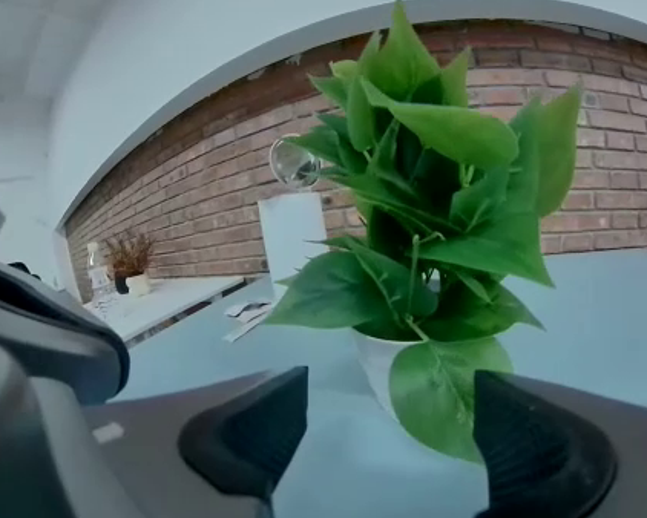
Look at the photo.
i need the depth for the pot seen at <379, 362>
From where the picture was taken, the pot seen at <379, 362> is about 13.5 cm away.
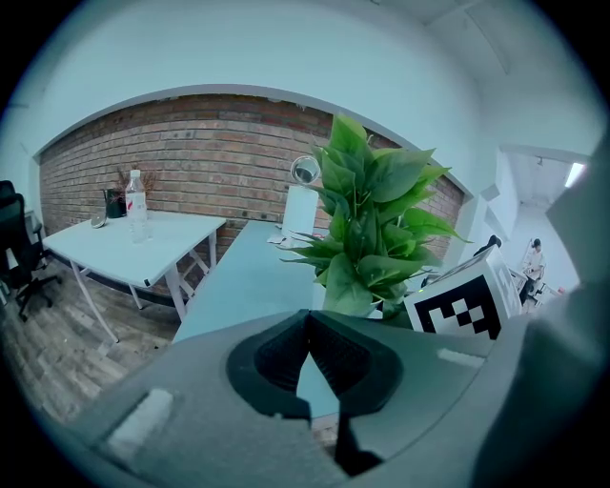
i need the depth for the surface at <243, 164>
From where the picture was taken, the surface at <243, 164> is about 65.8 cm away.
